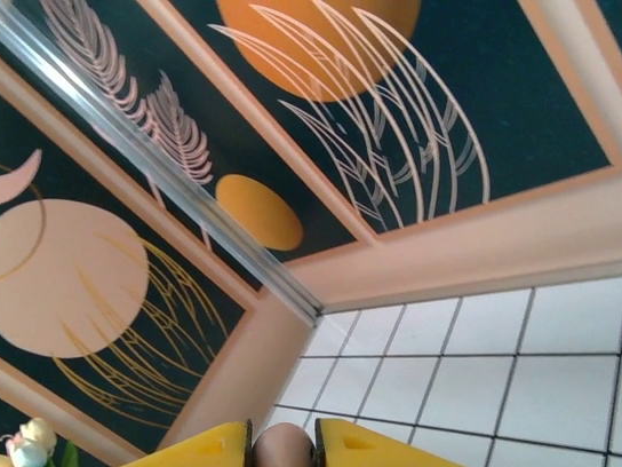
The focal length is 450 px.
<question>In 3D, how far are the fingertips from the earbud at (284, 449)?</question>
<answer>approximately 4 mm</answer>
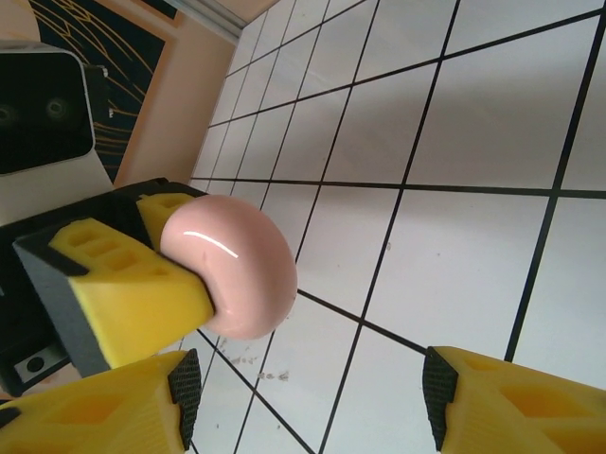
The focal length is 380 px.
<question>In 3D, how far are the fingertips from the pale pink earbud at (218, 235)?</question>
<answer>approximately 43 mm</answer>
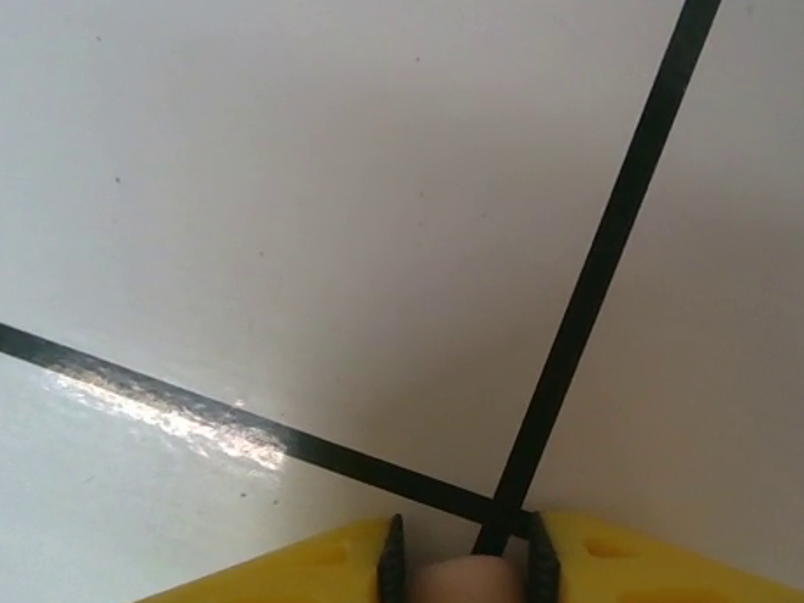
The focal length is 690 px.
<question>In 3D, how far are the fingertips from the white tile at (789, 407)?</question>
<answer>approximately 46 mm</answer>
